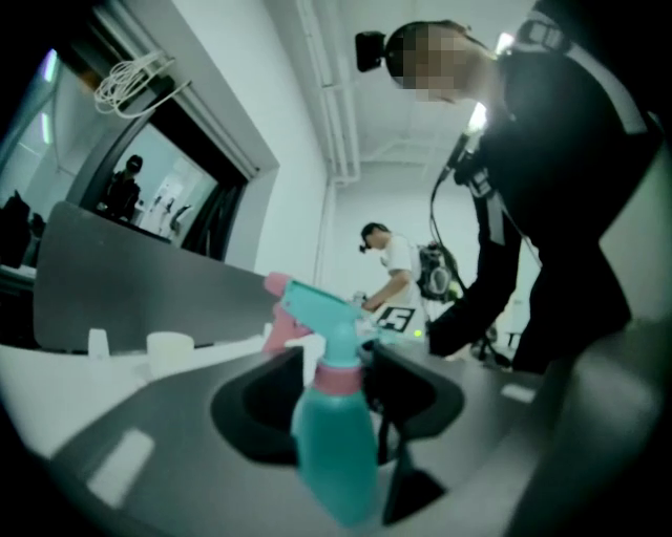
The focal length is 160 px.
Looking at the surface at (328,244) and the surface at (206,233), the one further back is the surface at (328,244).
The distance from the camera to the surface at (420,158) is 214 centimeters.
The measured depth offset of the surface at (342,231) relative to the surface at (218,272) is 187 centimeters.
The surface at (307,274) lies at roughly 158 centimeters from the camera.
